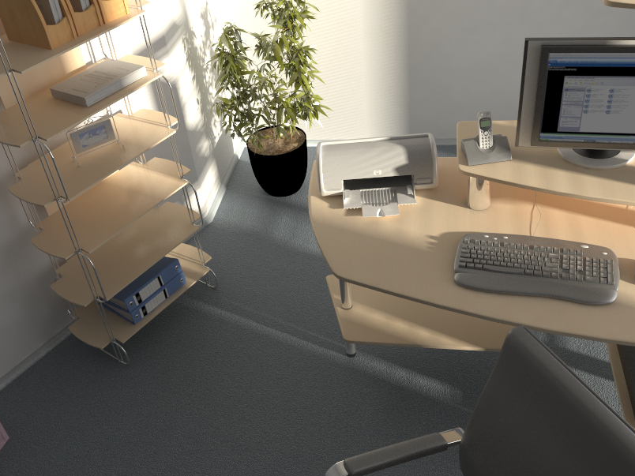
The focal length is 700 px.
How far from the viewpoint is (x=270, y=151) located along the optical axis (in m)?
3.74

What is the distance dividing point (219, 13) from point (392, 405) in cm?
239

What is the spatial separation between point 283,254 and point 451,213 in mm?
1254

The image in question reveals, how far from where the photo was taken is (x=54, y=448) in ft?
8.88

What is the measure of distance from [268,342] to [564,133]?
1492mm

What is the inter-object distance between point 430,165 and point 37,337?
189cm

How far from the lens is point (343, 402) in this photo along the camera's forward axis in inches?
109

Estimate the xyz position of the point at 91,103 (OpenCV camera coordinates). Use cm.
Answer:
(-82, -49, 250)

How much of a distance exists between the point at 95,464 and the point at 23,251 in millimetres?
930

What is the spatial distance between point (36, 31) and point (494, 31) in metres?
2.41

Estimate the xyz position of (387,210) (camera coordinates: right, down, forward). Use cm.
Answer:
(25, -10, 248)

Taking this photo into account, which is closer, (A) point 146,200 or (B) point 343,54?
(A) point 146,200

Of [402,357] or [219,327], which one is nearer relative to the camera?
[402,357]

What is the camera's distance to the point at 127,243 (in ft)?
10.1

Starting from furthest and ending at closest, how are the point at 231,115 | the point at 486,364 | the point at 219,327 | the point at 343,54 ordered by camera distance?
the point at 343,54 → the point at 231,115 → the point at 219,327 → the point at 486,364

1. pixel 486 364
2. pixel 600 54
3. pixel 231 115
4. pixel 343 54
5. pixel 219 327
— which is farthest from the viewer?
pixel 343 54

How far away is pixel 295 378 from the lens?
2884 mm

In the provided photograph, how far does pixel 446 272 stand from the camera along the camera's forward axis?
7.29 ft

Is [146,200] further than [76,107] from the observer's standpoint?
Yes

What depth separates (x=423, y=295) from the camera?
84.7 inches

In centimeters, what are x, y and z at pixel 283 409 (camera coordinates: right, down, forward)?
(-14, 68, 277)

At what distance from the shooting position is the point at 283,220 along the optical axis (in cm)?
375

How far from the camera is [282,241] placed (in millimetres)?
3612
